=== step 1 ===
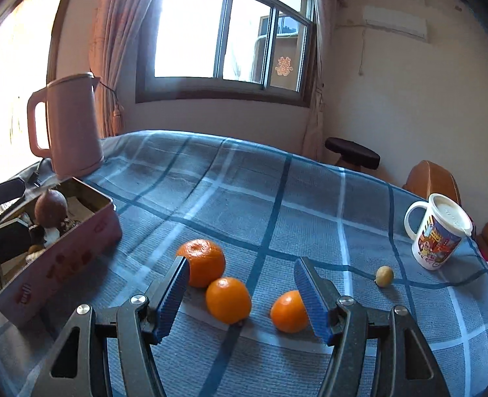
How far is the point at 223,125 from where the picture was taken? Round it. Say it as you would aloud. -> one hundred forty-six centimetres
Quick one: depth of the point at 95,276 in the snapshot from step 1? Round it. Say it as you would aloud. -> sixteen centimetres
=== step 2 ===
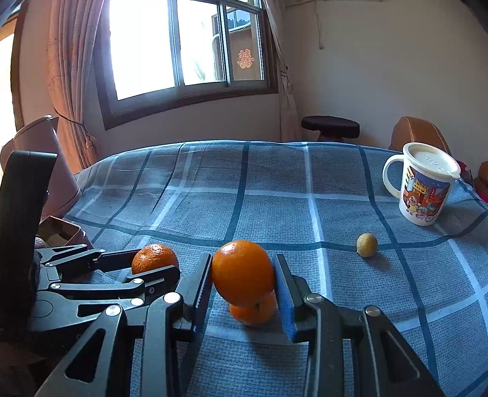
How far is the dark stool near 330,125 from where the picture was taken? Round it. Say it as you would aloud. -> one hundred sixty-seven centimetres
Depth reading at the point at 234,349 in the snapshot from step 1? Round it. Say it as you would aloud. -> twelve centimetres
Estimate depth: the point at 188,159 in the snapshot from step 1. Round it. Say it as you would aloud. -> thirty-seven centimetres
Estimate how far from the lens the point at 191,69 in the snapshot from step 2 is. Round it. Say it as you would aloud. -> one hundred thirty-three centimetres
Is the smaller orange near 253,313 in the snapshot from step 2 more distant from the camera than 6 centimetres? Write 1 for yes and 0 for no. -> 1
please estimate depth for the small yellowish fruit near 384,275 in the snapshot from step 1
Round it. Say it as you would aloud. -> eighteen centimetres
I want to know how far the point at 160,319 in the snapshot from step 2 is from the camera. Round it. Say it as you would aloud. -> six centimetres
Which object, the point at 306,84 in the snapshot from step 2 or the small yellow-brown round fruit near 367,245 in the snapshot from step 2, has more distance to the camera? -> the point at 306,84 in the snapshot from step 2
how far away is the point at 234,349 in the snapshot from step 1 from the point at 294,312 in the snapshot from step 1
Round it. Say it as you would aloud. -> six centimetres
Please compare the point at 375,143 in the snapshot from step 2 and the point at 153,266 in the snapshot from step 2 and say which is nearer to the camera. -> the point at 153,266 in the snapshot from step 2
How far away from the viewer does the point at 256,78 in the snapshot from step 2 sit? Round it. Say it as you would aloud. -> one hundred ninety-seven centimetres
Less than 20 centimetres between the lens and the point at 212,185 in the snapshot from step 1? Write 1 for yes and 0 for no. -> 0
